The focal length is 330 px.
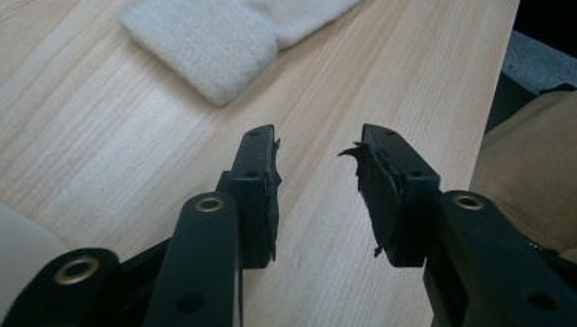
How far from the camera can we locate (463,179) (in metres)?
0.19

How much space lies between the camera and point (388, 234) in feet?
0.28

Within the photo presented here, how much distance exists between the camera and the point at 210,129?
16.9 cm

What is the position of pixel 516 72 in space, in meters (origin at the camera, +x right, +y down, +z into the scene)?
(0.861, -0.343, 1.194)

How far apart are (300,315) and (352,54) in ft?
0.51

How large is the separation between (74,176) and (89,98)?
4.1 cm

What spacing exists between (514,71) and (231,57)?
4.555 ft

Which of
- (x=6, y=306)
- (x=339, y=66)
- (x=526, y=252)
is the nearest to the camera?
(x=526, y=252)

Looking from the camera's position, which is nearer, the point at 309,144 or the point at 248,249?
the point at 248,249

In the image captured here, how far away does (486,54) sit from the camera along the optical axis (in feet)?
0.77

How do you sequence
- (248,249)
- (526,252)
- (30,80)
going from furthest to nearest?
(30,80)
(248,249)
(526,252)

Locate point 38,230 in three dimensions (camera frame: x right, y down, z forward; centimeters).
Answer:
(-9.8, 2.6, 13.0)

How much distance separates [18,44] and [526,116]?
1.079ft

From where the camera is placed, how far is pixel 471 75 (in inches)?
8.77

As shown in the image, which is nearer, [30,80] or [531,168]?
[30,80]

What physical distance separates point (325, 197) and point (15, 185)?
0.453ft

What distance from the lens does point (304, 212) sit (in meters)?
0.16

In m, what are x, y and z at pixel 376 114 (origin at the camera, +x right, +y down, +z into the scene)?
(0.053, -0.029, 0.194)

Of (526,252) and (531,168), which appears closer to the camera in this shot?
(526,252)

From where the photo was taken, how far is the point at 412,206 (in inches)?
3.11

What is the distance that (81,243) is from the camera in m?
0.14

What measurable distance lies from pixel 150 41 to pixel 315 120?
0.312 feet

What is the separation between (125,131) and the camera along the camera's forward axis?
0.16m
